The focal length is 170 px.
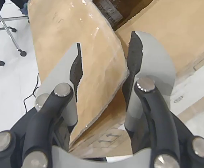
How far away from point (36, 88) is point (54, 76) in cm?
159.0

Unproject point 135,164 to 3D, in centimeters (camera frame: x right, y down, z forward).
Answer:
(1.2, 2.8, 6.7)

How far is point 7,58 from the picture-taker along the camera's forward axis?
209.2cm

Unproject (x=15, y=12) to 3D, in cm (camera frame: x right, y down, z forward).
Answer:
(-130.9, -103.4, 242.1)

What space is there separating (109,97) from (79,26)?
10.0cm

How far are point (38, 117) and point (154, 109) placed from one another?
4.8 cm

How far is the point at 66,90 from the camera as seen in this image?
0.084m

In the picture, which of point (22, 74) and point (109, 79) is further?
point (22, 74)

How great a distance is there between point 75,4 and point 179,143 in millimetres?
199

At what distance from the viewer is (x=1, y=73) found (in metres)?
2.057

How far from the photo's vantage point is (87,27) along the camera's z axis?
0.611 feet

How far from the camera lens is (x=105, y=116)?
0.158 metres

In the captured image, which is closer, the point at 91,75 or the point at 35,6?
the point at 91,75

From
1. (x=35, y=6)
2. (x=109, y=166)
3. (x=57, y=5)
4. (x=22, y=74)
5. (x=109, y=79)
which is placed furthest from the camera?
(x=22, y=74)

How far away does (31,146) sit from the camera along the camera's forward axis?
0.068 m

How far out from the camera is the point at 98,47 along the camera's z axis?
0.167 m

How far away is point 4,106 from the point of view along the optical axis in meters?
1.799
